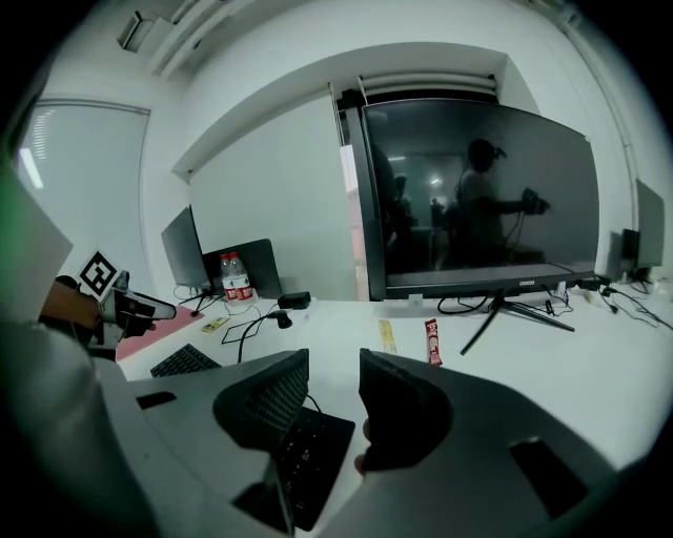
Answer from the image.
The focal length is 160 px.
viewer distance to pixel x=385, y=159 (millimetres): 232
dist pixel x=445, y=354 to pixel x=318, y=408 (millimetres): 228
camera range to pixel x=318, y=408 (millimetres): 173
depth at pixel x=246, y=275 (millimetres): 578
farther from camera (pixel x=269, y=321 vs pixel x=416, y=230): pixel x=269, y=321
